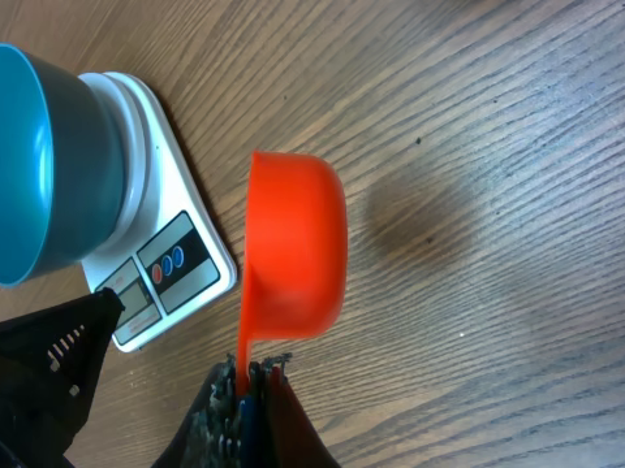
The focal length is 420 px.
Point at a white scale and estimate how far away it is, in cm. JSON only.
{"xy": [164, 264], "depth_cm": 31.5}
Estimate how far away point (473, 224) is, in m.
0.203
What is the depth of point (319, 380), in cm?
25.9
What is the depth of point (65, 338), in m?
0.251
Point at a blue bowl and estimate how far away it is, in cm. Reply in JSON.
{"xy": [34, 155], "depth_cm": 36.9}
